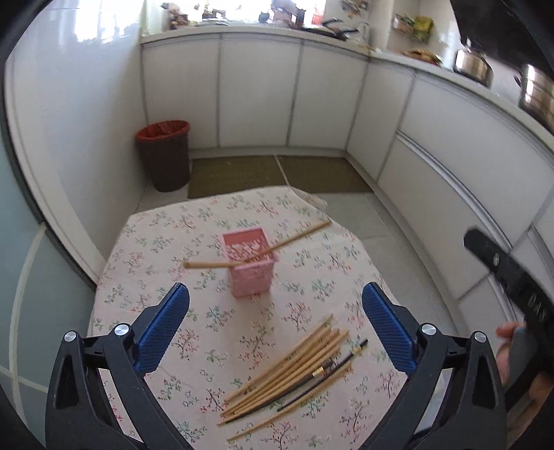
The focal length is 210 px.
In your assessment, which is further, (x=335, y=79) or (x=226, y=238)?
(x=335, y=79)

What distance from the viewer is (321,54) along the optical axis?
0.835 m

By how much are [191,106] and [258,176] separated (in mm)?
536

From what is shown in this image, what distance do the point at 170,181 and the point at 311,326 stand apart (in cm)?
90.6

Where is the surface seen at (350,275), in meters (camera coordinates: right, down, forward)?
(0.158, 0.105, 0.433)

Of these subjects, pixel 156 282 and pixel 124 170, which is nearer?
pixel 156 282

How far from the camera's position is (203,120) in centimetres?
100.2

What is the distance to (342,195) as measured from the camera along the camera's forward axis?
3.597ft

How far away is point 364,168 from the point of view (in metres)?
1.164

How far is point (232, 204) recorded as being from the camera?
527 mm

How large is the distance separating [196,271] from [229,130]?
93.5 cm

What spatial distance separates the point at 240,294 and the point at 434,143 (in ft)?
2.874

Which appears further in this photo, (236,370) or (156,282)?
(156,282)

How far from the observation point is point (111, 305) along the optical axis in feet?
1.005

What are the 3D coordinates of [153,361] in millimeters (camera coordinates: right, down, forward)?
(-50, 55, 63)

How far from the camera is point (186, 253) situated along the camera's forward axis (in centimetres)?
42.3

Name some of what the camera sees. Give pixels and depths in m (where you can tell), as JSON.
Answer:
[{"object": "floral tablecloth", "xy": [193, 359], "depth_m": 0.279}, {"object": "red liner", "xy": [164, 131]}, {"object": "pink lattice holder", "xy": [250, 265], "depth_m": 0.306}]

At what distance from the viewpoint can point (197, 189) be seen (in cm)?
99.5
